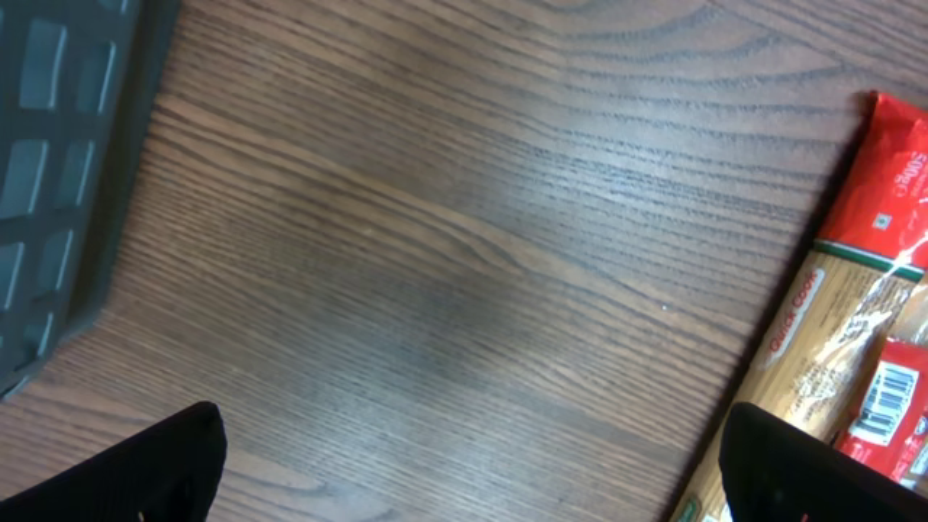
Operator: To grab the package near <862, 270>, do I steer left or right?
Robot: Right
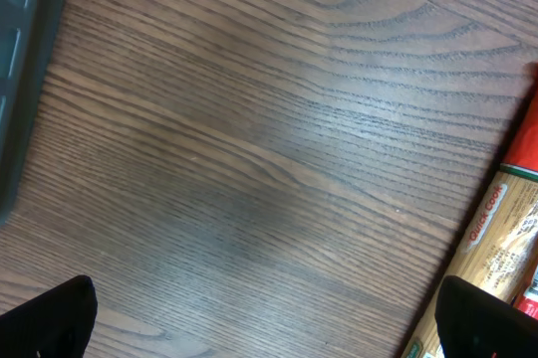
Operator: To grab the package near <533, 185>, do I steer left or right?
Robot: Right
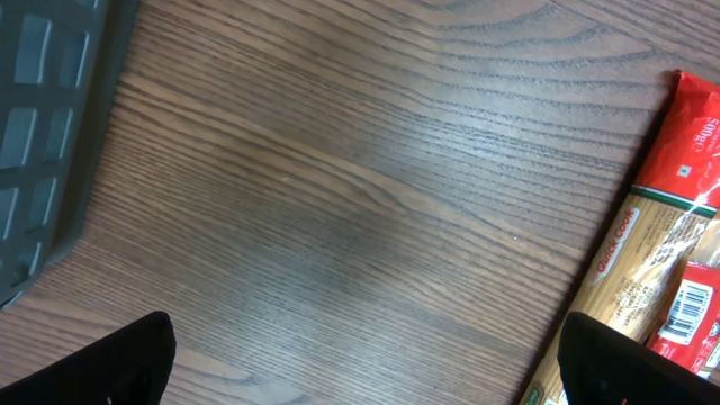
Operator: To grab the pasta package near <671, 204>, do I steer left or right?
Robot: Right
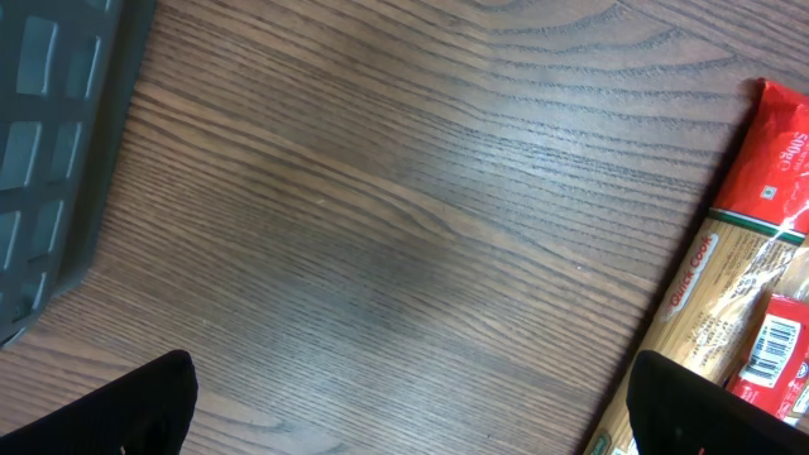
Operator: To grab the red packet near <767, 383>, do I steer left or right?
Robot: Right
